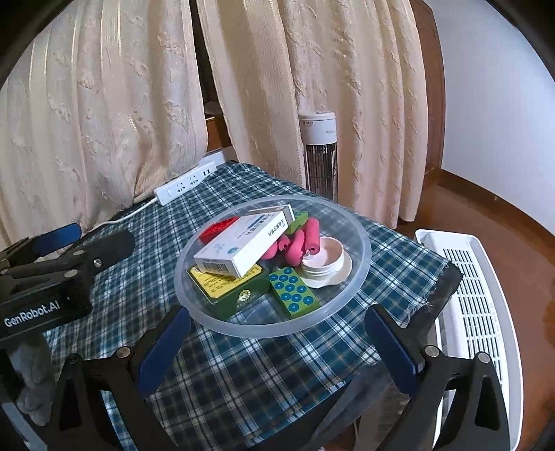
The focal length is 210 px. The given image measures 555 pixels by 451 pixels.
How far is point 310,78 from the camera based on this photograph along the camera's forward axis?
1.923 feet

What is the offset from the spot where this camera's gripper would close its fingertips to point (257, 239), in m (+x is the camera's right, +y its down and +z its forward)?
(-0.020, -0.040, 0.061)

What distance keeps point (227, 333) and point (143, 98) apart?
61.3 centimetres

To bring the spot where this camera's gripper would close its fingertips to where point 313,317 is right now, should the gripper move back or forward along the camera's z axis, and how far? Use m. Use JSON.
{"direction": "forward", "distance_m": 0.026}

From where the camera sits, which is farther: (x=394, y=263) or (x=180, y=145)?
(x=180, y=145)

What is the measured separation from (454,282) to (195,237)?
335 millimetres

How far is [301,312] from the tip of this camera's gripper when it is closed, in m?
0.06

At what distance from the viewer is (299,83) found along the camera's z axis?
53.6 centimetres

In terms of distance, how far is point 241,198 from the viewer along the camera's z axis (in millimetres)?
415

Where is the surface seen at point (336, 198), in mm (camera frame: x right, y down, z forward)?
(214, -168, 759)

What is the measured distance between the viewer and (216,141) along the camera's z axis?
23.69 inches

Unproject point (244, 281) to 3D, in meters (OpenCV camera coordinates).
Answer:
(-0.032, 0.035, 0.198)

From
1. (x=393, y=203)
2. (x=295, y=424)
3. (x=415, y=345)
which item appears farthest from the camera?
(x=393, y=203)

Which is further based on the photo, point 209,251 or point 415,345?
point 209,251

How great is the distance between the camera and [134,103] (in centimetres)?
38.0

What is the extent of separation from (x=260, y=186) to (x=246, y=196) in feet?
0.14

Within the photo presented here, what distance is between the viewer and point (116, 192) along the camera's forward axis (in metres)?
0.43

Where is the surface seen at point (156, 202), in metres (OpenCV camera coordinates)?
(-0.333, -0.113, 0.505)

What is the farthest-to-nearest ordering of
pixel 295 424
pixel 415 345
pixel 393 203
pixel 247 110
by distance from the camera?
pixel 393 203 → pixel 247 110 → pixel 295 424 → pixel 415 345

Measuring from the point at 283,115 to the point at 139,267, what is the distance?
503 millimetres

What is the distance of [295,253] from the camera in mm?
213

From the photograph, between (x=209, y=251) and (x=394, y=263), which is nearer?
(x=209, y=251)

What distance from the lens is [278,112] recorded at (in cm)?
50.5

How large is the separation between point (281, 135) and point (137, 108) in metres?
0.42

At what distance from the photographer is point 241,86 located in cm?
50.2

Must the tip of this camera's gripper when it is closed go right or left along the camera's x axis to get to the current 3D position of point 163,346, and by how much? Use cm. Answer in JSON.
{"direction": "left", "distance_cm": 5.1}

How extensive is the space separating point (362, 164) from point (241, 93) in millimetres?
567
